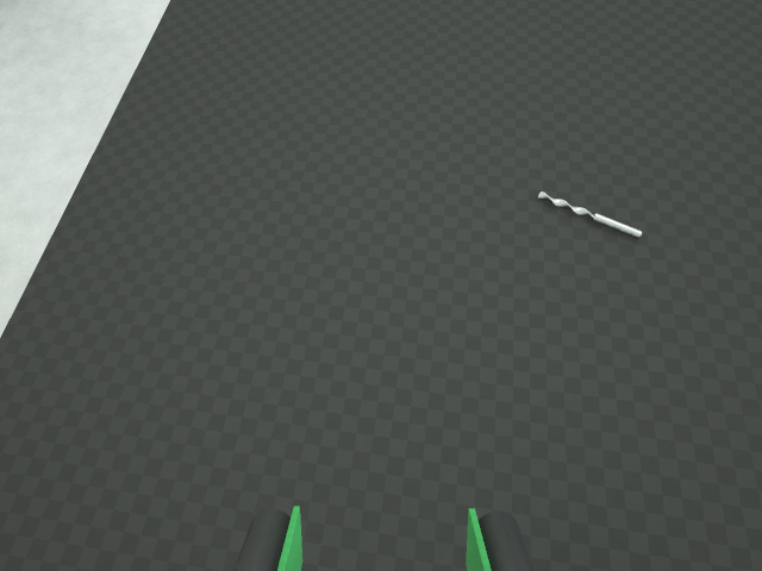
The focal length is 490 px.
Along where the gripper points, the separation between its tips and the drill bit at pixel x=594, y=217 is 23 cm.
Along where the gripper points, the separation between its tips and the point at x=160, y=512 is 12 cm.
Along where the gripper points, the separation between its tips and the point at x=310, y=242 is 23 cm.
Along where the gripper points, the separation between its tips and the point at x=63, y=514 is 12 cm.
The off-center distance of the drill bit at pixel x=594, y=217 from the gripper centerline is 14 cm to the right.
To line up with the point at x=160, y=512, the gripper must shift left.
